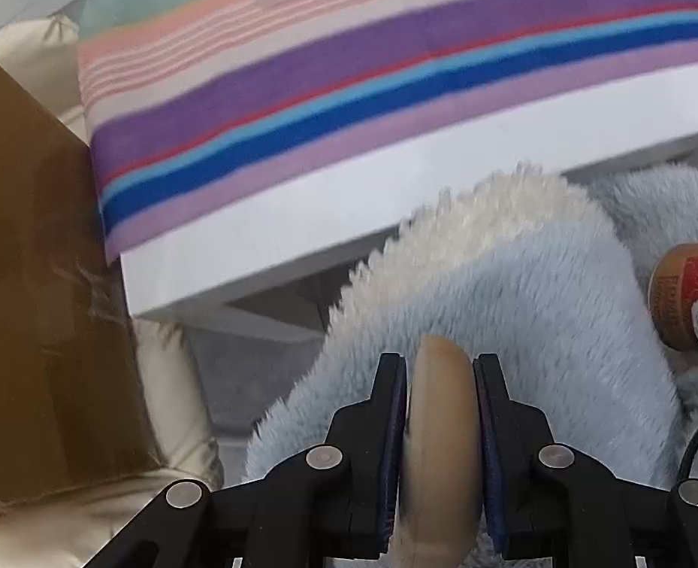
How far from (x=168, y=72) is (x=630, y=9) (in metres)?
0.406

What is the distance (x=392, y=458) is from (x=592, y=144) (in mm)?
284

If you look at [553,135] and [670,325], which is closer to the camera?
[670,325]

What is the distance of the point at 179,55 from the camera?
13.74 inches

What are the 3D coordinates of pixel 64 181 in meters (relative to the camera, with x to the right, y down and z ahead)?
(-0.226, -0.073, 0.305)

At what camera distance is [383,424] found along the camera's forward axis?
0.317 ft

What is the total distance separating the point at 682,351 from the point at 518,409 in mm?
137

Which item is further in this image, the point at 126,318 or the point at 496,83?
the point at 126,318

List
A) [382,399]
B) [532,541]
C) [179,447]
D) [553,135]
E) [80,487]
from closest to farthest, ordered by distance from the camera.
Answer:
1. [532,541]
2. [382,399]
3. [80,487]
4. [553,135]
5. [179,447]

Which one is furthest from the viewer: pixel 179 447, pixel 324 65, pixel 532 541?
pixel 179 447

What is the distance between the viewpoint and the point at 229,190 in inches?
12.43

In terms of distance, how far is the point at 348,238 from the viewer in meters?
0.297

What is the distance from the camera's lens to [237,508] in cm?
7.9

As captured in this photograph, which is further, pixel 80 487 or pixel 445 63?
pixel 445 63

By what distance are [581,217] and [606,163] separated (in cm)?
15.5

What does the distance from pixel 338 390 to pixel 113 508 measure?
23.3 cm

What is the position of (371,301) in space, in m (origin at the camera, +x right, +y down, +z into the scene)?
(0.008, 0.006, 0.166)

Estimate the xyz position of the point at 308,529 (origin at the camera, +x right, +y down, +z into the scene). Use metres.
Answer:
(-0.008, 0.040, 0.068)

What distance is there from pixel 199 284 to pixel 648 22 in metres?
0.422

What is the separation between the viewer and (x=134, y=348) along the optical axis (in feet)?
1.188

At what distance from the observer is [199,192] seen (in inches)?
12.57

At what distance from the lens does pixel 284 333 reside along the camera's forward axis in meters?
0.629

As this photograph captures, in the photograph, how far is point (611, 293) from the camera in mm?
154
